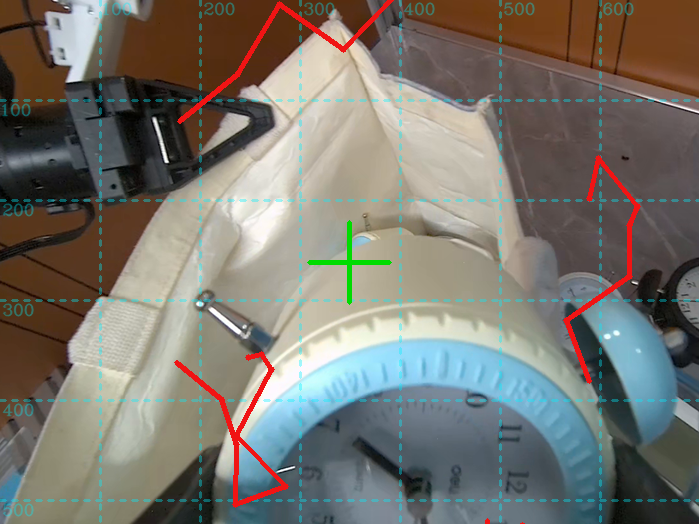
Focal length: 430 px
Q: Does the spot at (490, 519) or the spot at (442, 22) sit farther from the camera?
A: The spot at (442, 22).
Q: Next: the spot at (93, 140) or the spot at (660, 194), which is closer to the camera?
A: The spot at (93, 140) sits closer.
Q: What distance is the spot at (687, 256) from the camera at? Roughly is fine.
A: 40cm, roughly.
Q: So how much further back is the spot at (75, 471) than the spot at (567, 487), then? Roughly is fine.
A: Looks like 18cm.
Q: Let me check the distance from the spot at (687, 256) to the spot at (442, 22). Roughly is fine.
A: Close to 54cm.
